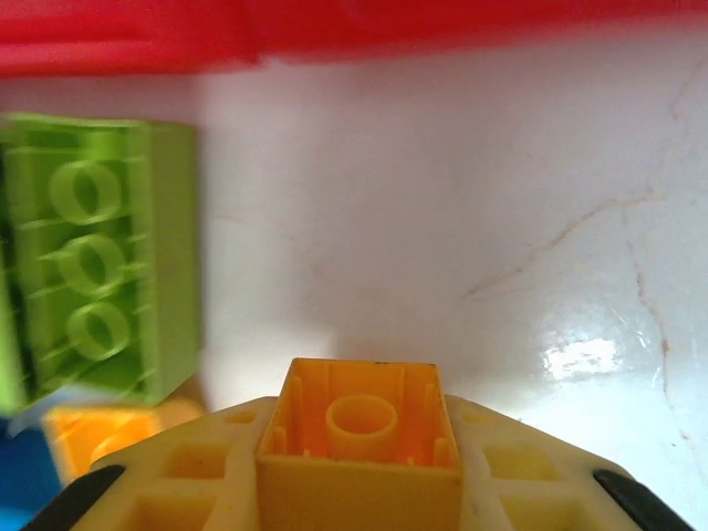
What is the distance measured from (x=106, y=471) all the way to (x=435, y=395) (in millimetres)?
56

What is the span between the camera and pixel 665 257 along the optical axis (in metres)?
0.092

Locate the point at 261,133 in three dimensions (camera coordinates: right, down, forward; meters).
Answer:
(-0.021, -0.031, 0.103)

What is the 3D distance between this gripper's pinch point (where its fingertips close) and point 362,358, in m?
0.021

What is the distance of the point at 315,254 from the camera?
4.24 inches

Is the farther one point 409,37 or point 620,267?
point 620,267

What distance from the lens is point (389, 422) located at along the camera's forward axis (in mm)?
83

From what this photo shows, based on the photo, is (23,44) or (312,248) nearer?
(23,44)

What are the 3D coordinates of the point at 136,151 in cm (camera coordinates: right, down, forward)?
(-4.3, -2.3, 8.7)

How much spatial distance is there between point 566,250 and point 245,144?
0.256ft

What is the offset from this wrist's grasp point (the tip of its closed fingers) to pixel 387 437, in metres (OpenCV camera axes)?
(0.005, -0.002, -0.015)

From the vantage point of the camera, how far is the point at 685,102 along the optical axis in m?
0.084

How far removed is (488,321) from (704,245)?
0.046 meters

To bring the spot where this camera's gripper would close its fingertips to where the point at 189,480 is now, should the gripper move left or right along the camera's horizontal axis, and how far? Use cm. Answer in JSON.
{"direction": "left", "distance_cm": 2.4}

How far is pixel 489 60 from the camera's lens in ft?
0.292

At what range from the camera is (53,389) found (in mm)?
105

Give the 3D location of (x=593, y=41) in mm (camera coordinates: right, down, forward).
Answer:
(47, -44, 85)

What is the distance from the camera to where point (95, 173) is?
0.089 metres

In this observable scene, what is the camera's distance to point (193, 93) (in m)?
0.104

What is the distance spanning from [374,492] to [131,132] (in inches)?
3.14

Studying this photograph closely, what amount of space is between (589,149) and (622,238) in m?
0.020

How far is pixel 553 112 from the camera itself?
0.089m

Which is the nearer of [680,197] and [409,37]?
[409,37]

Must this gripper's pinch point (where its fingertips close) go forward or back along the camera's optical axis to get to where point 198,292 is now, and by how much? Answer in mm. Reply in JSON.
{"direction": "forward", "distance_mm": 21}

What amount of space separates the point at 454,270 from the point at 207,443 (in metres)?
0.063
